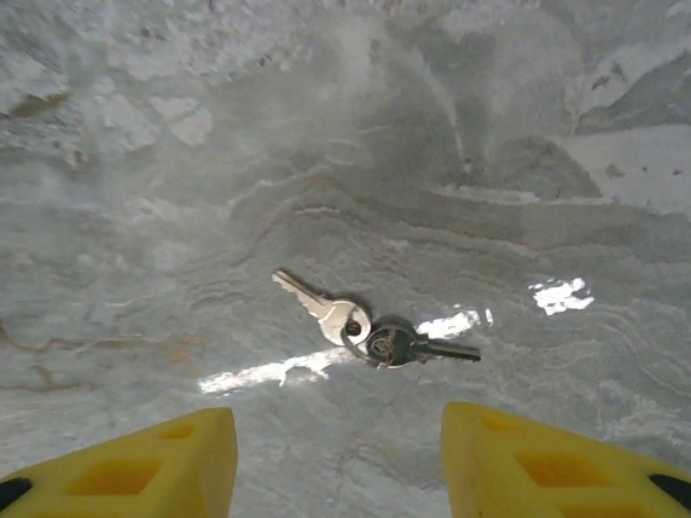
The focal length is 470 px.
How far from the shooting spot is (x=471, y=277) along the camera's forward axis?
4.64 inches

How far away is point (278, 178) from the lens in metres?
0.118

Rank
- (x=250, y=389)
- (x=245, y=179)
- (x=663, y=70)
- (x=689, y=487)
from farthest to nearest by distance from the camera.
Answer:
(x=250, y=389), (x=245, y=179), (x=663, y=70), (x=689, y=487)

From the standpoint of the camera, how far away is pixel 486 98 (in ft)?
0.343

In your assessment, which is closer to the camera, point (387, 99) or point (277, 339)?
point (387, 99)

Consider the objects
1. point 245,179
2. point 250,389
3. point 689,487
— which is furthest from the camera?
point 250,389

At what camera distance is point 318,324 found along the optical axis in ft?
0.424

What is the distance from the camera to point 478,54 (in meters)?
0.102

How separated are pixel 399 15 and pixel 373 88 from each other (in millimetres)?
16

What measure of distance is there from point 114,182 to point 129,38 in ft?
0.124

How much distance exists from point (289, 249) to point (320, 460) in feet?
0.222

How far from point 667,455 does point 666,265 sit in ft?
0.174

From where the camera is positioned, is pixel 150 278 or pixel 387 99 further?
pixel 150 278

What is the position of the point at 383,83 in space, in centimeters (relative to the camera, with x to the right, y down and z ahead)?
(0.9, -4.0, 10.7)

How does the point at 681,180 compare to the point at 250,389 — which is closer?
the point at 681,180

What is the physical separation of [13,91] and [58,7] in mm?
26

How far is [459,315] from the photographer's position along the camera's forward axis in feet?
0.400

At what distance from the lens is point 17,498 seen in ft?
0.199

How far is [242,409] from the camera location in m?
0.143

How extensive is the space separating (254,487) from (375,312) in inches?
2.97

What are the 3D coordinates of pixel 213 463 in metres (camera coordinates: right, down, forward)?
(-0.022, 0.034, 0.079)

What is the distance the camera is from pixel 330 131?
0.369ft

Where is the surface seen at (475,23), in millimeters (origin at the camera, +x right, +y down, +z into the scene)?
(28, -50, 100)
